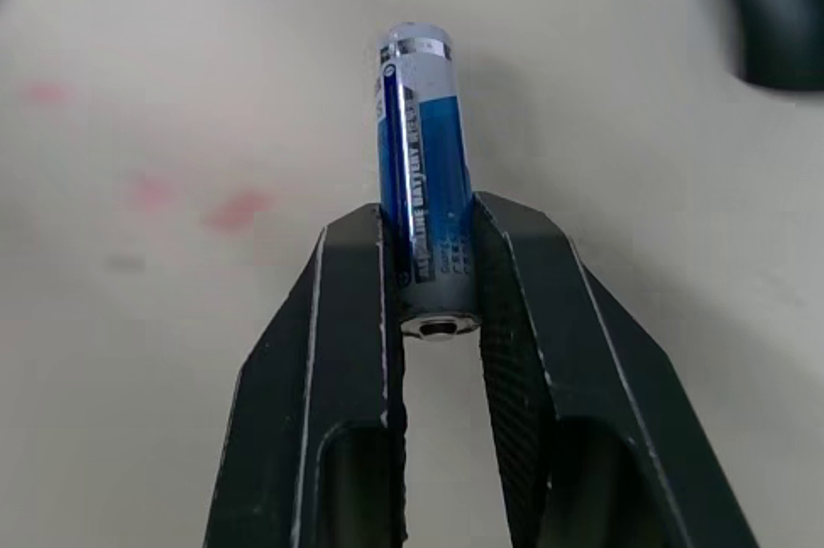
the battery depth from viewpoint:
4.0 inches
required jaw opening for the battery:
0.5 inches
